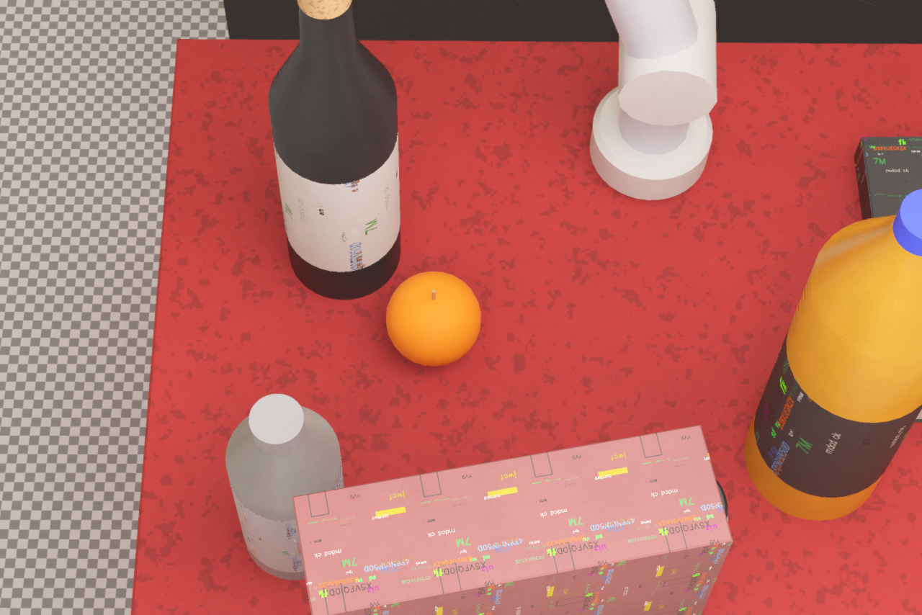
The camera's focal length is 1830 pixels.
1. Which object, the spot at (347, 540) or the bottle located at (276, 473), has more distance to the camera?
The bottle located at (276, 473)
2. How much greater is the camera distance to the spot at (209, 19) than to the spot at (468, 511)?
About 1.36 m
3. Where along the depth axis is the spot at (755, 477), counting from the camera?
About 1.17 m
